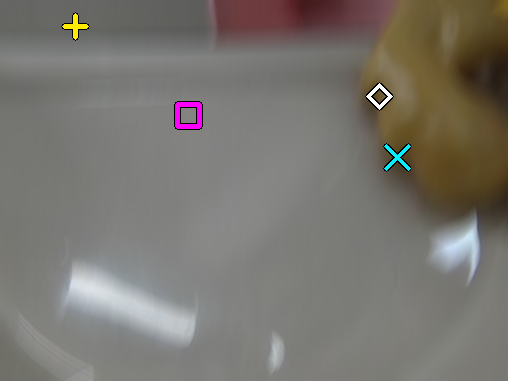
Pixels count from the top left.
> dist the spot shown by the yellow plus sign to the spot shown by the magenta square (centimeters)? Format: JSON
{"estimate_cm": 44.3}
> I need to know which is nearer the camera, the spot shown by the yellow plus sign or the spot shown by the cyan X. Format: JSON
{"estimate": "spot shown by the cyan X"}
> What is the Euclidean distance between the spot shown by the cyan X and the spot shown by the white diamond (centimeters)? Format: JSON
{"estimate_cm": 2.4}
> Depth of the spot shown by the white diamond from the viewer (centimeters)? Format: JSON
{"estimate_cm": 22.3}
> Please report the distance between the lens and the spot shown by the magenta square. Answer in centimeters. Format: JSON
{"estimate_cm": 23.3}
